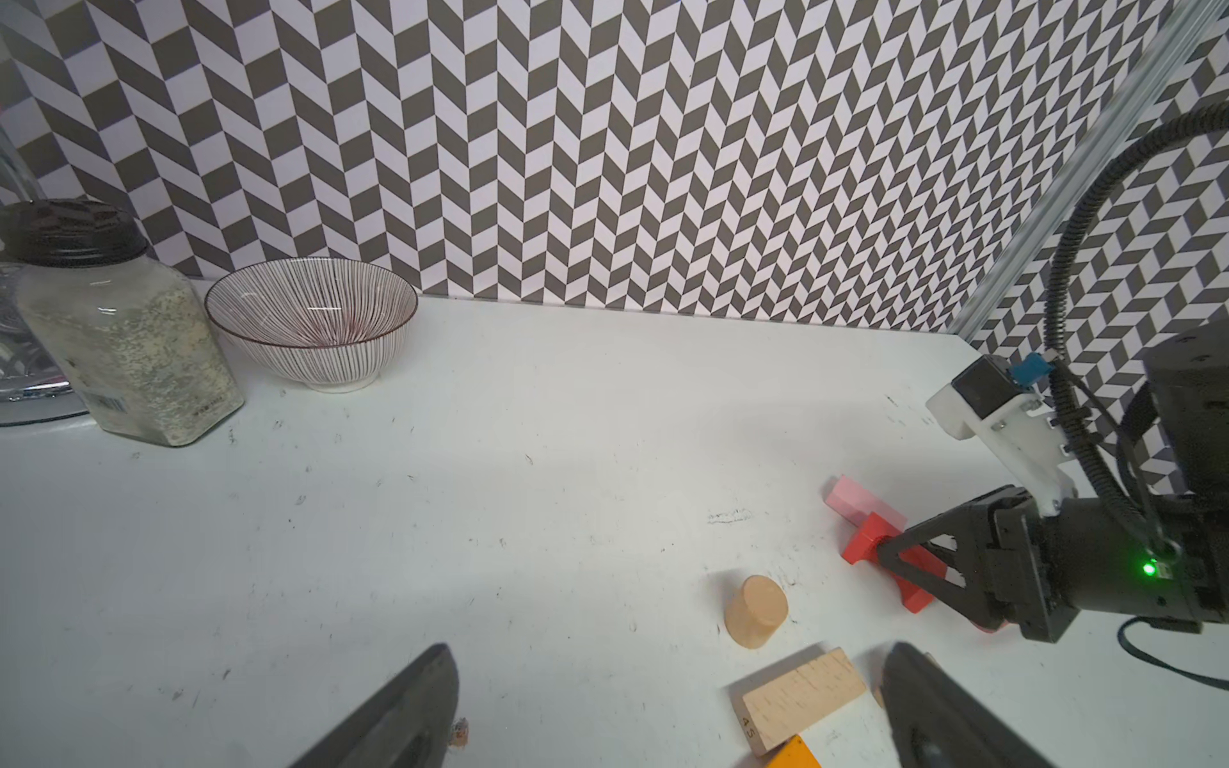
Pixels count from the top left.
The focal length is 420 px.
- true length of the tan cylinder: 4.0 centimetres.
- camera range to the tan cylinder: 24.3 centimetres.
